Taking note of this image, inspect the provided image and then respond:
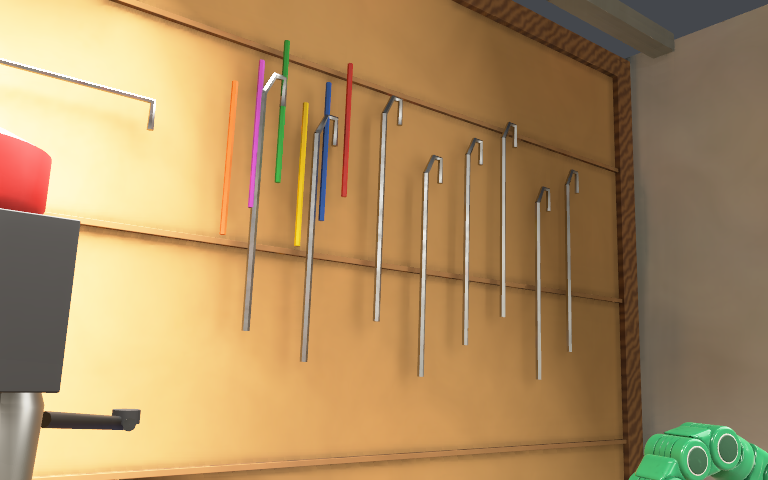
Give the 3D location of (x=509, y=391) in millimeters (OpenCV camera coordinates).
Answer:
(426, 514, 2256)

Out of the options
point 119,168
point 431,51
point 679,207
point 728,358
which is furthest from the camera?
point 679,207

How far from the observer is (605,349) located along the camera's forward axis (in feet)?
8.577

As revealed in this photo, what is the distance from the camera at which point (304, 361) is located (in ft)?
5.634

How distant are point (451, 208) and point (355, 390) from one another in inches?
27.11

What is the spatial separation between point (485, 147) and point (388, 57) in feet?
1.582

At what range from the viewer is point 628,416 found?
2609mm

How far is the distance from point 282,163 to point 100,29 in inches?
21.57

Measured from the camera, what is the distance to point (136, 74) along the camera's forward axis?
1607 millimetres

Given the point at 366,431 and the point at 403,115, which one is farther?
the point at 403,115

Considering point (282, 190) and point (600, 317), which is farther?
point (600, 317)

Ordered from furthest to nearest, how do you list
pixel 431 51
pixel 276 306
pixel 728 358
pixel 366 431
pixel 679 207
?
1. pixel 679 207
2. pixel 728 358
3. pixel 431 51
4. pixel 366 431
5. pixel 276 306

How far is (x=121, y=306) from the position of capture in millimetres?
1519

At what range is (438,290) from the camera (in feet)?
6.944

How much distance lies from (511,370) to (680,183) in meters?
1.172

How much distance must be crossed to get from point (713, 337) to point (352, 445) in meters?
1.566

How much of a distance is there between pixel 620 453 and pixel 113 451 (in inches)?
75.67

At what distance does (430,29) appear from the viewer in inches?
88.27

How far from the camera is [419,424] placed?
2.002 metres

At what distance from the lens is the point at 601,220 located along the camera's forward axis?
2707mm

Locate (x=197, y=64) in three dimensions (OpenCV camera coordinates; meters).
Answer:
(-0.479, -0.451, 1.708)

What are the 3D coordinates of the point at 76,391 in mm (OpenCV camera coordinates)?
(-666, 328, 1439)

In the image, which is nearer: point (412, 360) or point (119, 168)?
point (119, 168)
